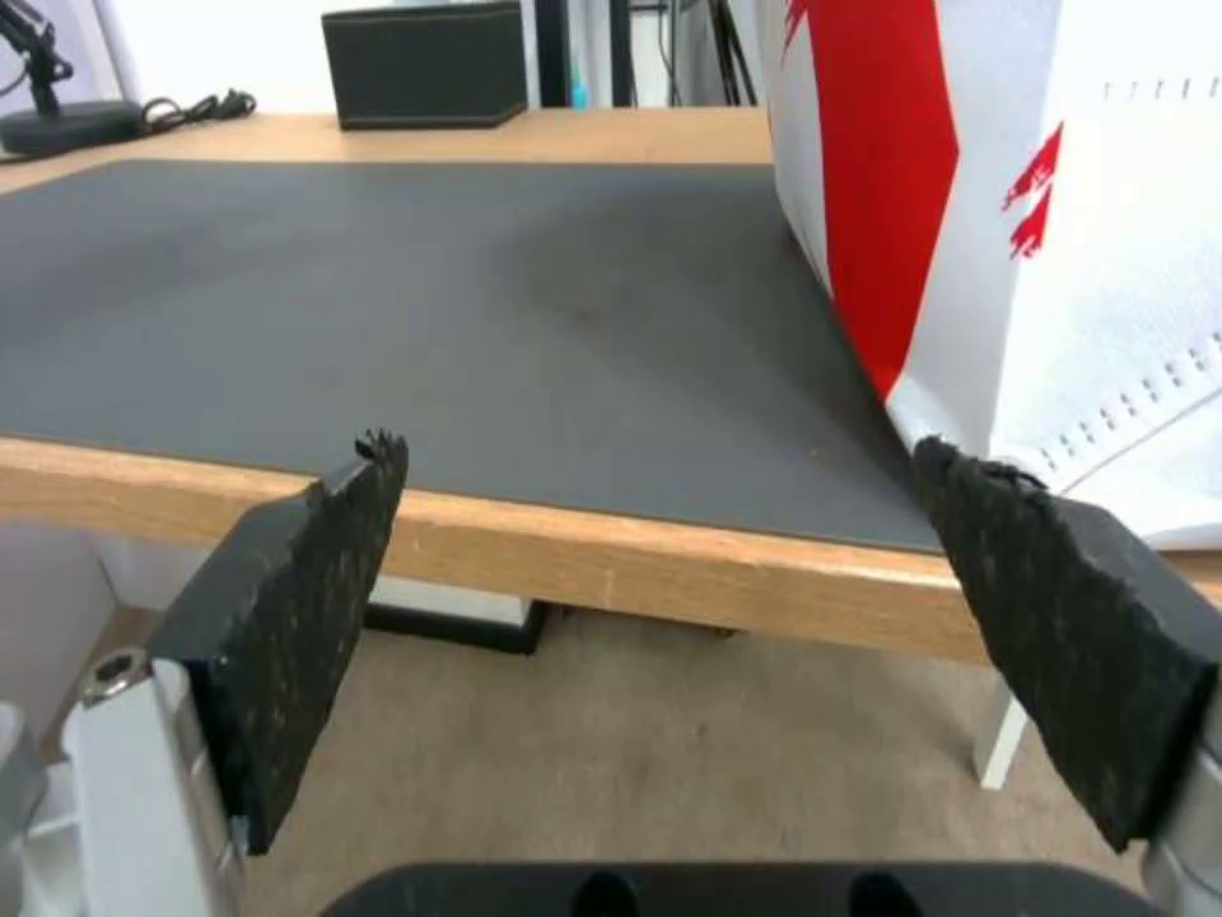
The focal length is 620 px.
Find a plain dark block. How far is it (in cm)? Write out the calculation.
Location: (427, 65)
Edges: (331, 73), (523, 62)
Size in the image = √((523 − 331)² + (73 − 62)²) = 192 px
Real size ≈ 22.3 cm
Distance from the camera = focal length × real size ÷ size in the image = 620 × 22.3 ÷ 192 = 72.0 cm
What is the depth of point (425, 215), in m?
0.507
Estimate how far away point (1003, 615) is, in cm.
10.2
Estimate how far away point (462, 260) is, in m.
0.436
